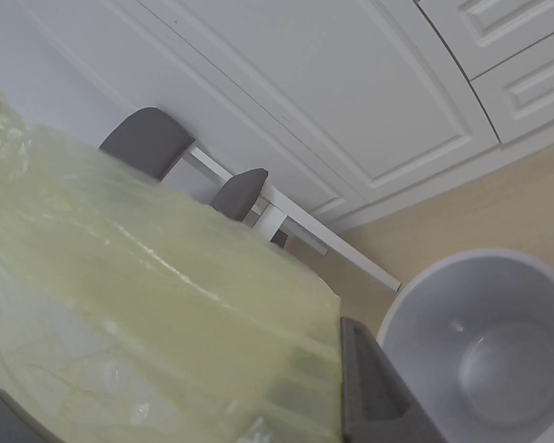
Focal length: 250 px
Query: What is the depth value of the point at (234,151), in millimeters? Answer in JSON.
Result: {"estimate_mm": 728}
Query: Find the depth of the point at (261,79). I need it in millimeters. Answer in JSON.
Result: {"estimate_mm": 508}
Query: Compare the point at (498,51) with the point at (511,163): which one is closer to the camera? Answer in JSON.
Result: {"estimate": "point at (498,51)"}
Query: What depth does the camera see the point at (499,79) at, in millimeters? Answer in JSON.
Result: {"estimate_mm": 297}
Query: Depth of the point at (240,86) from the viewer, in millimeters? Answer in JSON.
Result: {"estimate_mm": 541}
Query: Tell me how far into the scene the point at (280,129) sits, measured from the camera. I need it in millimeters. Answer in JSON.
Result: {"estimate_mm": 606}
